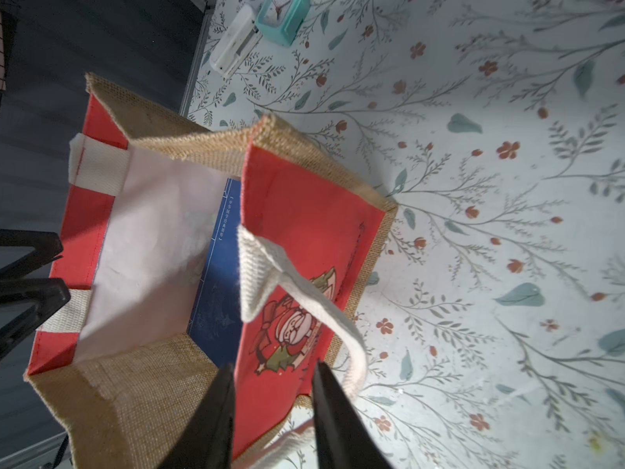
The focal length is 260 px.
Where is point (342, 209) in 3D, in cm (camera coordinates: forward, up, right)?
(19.9, 1.7, 2.1)

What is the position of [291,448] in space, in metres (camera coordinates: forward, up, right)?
(0.176, -0.132, -0.015)

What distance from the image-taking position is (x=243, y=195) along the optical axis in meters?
0.097

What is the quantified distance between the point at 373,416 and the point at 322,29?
1.520 feet

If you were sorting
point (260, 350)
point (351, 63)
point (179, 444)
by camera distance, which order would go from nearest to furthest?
point (179, 444)
point (260, 350)
point (351, 63)

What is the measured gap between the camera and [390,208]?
0.304 metres

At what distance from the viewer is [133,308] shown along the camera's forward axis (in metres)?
0.235

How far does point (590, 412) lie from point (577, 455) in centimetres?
3.3

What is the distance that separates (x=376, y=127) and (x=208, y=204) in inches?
8.47

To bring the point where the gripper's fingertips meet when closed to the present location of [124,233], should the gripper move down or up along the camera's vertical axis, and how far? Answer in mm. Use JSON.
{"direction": "up", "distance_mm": 50}

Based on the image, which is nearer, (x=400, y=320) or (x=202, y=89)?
(x=400, y=320)

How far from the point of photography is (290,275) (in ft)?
0.349

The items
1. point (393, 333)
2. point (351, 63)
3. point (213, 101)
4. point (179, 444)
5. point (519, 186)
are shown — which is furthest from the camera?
point (213, 101)

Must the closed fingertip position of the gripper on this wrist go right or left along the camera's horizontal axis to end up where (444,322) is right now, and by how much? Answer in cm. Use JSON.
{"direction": "right", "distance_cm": 14.2}

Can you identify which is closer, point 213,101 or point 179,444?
point 179,444

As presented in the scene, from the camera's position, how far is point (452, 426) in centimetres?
27.6

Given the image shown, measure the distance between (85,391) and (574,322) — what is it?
40.8cm

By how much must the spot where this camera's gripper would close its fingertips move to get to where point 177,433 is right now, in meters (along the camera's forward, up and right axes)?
(0.109, -0.102, -0.099)

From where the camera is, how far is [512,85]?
27.7cm

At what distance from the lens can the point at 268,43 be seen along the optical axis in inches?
16.23

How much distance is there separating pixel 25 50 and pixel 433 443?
69.2 cm

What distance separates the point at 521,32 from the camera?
277mm

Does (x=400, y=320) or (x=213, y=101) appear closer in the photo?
(x=400, y=320)

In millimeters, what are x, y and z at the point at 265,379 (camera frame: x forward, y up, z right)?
(201, -104, -38)

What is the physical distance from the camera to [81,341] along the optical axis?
0.209m

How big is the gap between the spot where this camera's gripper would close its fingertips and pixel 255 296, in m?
0.029

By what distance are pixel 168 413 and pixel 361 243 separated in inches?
8.85
